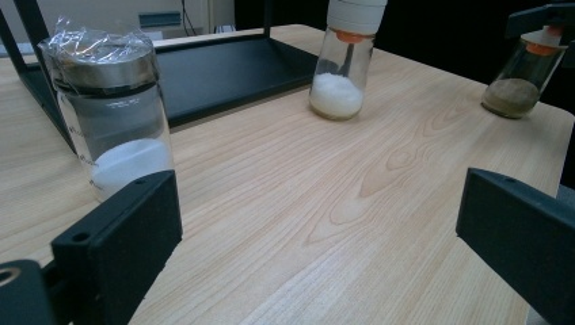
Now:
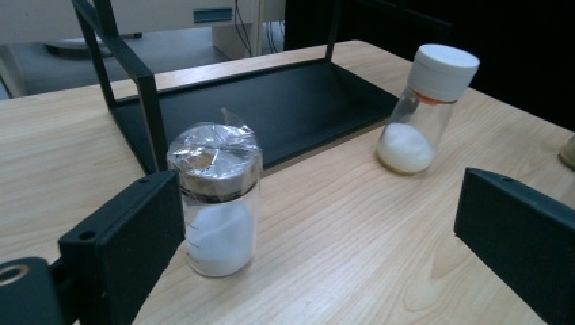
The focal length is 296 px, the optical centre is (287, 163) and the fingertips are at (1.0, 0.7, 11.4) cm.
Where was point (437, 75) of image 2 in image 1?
[350, 6]
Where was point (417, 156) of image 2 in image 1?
[346, 98]
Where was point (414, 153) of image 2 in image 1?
[343, 96]
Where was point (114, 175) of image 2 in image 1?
[18, 130]
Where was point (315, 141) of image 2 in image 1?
[246, 94]
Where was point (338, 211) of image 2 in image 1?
[267, 150]
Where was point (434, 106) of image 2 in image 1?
[355, 43]
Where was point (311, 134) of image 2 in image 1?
[243, 90]
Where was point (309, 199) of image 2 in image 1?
[238, 142]
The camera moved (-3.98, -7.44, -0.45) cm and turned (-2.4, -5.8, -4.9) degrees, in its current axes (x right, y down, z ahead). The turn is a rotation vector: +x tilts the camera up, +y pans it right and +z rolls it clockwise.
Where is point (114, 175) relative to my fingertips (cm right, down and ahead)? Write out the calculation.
Match in image 1: (18, 130)
Lens distortion: small
Corrected for the turn = (18, 130) rotated by (2.4, 5.8, 4.9) degrees = (71, 101)
Shift in y = 101 − 175 = -74 px
Pixels from centre = 101 − 163 = -62 px
Depth = (focal length × move down − pixels from centre × move ahead) / shift = (296 × (-7.44) − (-62) × (-0.45)) / (-74) = (-2202.24 − 27.9) / (-74) = -2230.14 / (-74) = 30.1 cm
Right of the camera ≈ -17.8 cm
Down from the camera ≈ 1.3 cm
From the fingertips = (right, down, depth) − fingertips = (-17.8, 1.3, 30.1) − (1.0, 0.7, 11.4) = (-18.8, 0.6, 18.7) cm
Between the fingers? no
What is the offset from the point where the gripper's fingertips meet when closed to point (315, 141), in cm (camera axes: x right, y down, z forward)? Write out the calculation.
Match in image 1: (246, 94)
Lens distortion: small
Corrected for the turn = (246, 94) rotated by (2.4, 5.8, 4.9) degrees = (282, 79)
Shift in y = 79 − 141 = -62 px
Pixels from centre = 79 − 163 = -84 px
Depth = (focal length × move down − pixels from centre × move ahead) / shift = (296 × (-7.44) − (-84) × (-0.45)) / (-62) = (-2202.24 − 37.8) / (-62) = -2240.04 / (-62) = 36.1 cm
Right of the camera = (x − centre x) × depth / focal length = (315 − 287) × 36.1 / 296 = 3.4 cm
Down from the camera = (y − centre y) × depth / focal length = (141 − 163) × 36.1 / 296 = -2.7 cm
From the fingertips = (right, down, depth) − fingertips = (3.4, -2.7, 36.1) − (1.0, 0.7, 11.4) = (2.4, -3.4, 24.7) cm
Between the fingers? no
